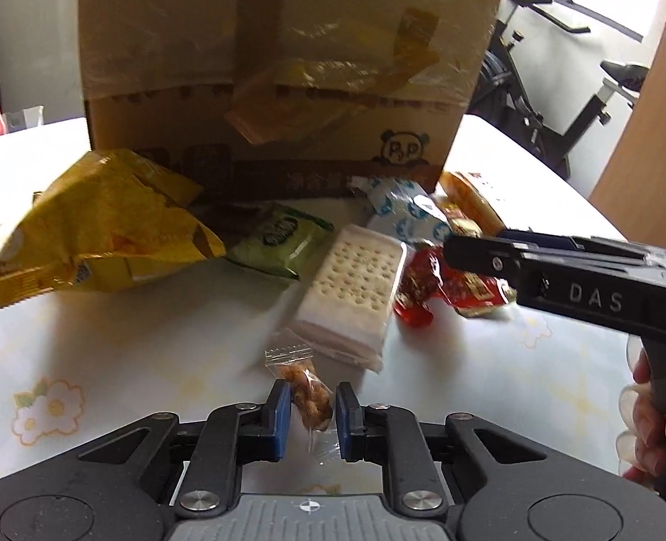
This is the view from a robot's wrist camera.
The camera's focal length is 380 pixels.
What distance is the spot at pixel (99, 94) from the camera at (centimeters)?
Approximately 18.5 centimeters
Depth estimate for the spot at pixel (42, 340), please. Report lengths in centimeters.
Approximately 16.3 centimeters
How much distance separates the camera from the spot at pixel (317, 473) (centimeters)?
Approximately 14.9 centimeters
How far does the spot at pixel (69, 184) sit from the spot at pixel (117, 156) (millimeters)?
Approximately 30 millimeters
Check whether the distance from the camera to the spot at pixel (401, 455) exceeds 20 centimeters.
Nope
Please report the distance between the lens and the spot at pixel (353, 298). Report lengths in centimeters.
Approximately 20.6 centimeters
